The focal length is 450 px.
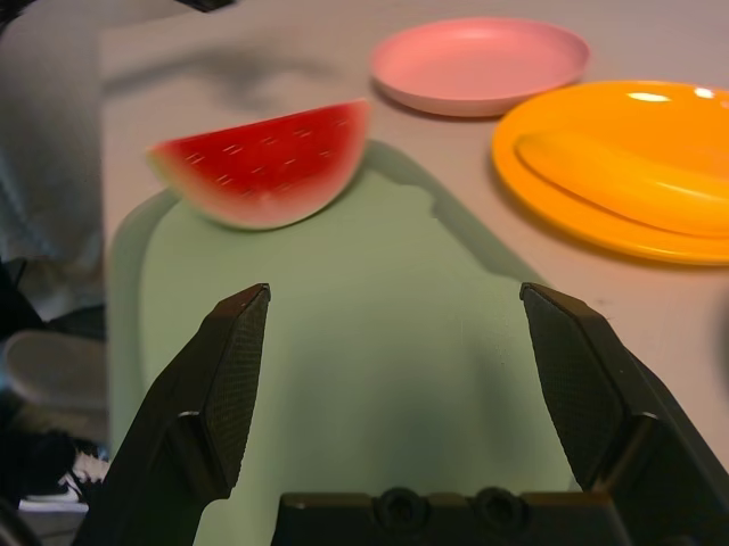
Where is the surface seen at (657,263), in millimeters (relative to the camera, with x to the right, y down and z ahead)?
(161, -5, 238)

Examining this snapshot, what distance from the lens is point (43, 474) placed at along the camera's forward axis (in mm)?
306

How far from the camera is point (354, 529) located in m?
0.061

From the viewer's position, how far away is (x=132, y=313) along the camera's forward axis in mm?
262

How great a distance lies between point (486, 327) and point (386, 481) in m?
0.089

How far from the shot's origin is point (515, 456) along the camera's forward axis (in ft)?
0.594

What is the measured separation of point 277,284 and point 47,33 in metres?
0.927

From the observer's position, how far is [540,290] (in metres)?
0.121

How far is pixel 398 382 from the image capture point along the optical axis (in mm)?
209

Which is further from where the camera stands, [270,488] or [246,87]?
[246,87]

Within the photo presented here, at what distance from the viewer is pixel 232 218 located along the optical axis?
276 mm

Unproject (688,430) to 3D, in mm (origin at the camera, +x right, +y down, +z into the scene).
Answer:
(54, 26, 73)

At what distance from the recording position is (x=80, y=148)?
3.289 feet

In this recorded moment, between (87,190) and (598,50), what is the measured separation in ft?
3.601

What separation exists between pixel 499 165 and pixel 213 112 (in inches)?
10.92

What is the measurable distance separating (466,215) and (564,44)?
241 mm

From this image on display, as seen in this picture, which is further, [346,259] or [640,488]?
[346,259]

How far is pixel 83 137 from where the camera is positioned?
991 millimetres

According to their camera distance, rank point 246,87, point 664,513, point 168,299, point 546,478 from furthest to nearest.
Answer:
point 246,87
point 168,299
point 546,478
point 664,513

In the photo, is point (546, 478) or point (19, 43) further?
point (19, 43)

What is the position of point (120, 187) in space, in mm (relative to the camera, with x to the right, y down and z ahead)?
(-189, -68, 354)

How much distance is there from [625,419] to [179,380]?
0.082 meters

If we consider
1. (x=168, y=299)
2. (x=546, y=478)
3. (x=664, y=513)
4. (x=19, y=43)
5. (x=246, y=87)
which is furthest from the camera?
(x=19, y=43)
